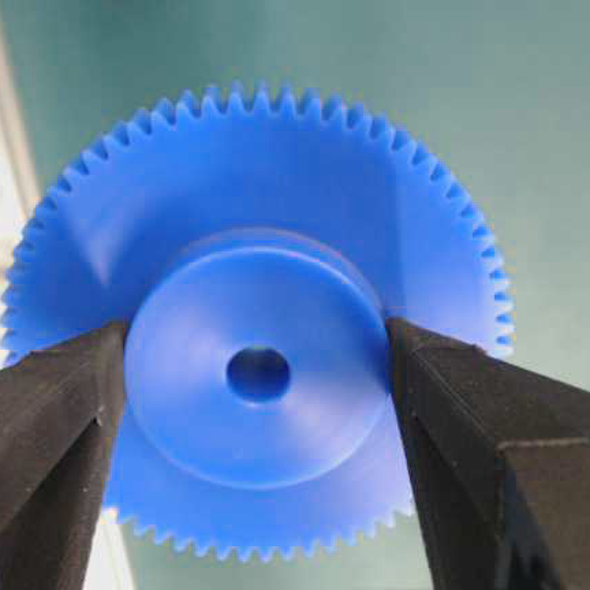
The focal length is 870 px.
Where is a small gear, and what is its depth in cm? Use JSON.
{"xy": [258, 374], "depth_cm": 16.6}
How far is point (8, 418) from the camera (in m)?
0.11
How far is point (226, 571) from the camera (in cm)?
34.9
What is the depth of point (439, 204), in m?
0.17
